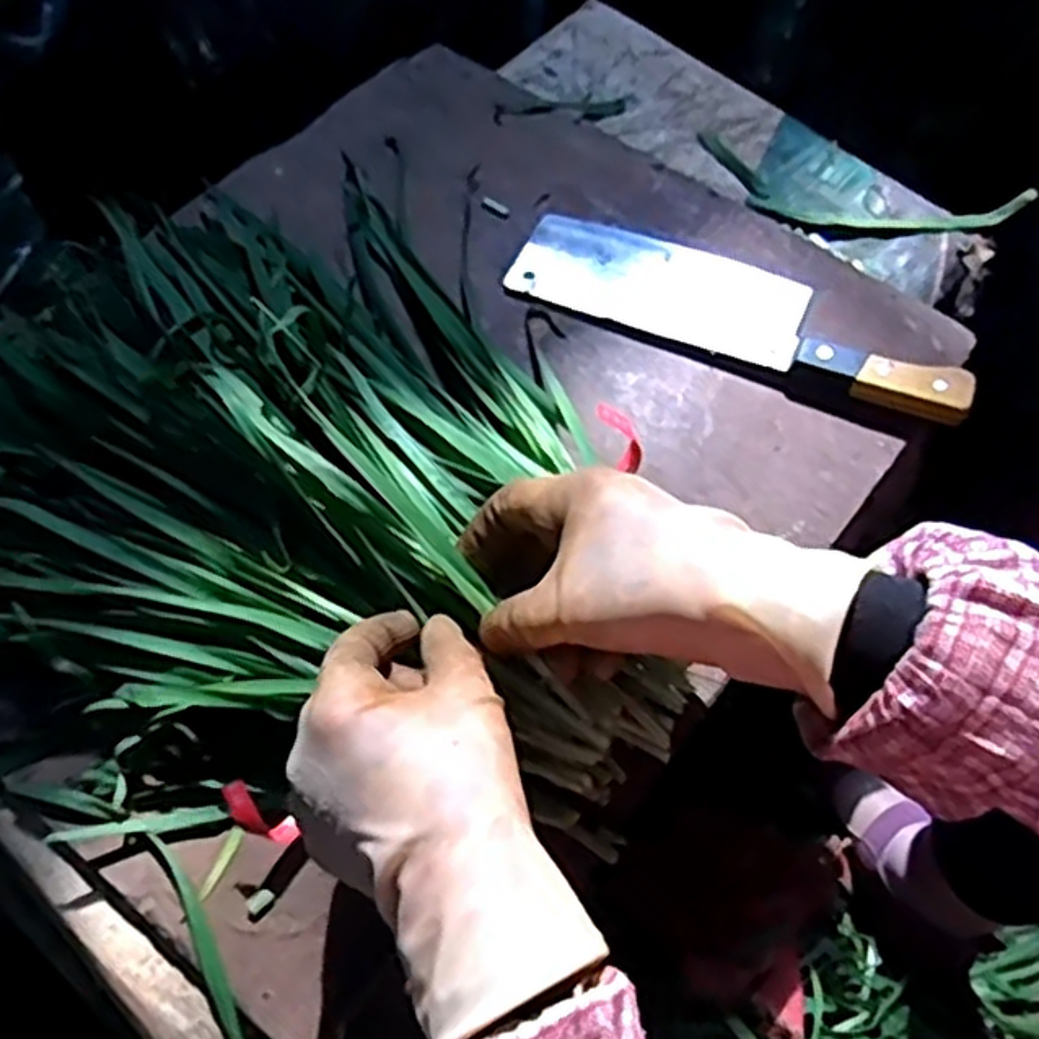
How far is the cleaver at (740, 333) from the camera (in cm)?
56.6
